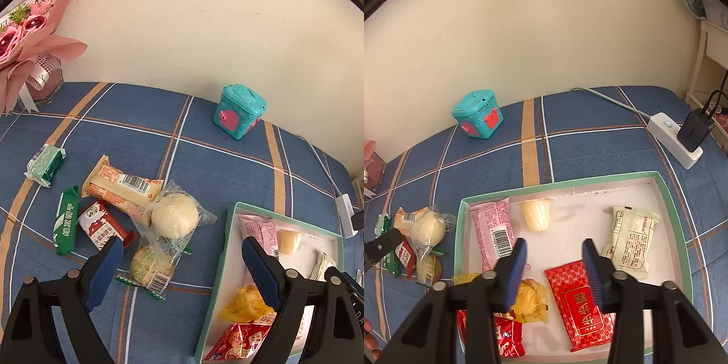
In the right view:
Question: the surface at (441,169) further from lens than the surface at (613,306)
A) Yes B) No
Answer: A) Yes

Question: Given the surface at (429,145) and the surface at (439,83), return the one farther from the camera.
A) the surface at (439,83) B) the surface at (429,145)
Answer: B) the surface at (429,145)

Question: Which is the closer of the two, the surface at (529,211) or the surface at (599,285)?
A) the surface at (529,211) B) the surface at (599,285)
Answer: B) the surface at (599,285)

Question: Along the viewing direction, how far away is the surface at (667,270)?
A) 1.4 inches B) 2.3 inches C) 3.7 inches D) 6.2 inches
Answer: D) 6.2 inches

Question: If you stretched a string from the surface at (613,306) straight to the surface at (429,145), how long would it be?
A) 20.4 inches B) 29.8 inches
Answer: A) 20.4 inches

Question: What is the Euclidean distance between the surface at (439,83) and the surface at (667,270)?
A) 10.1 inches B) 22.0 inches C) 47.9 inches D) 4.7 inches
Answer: B) 22.0 inches

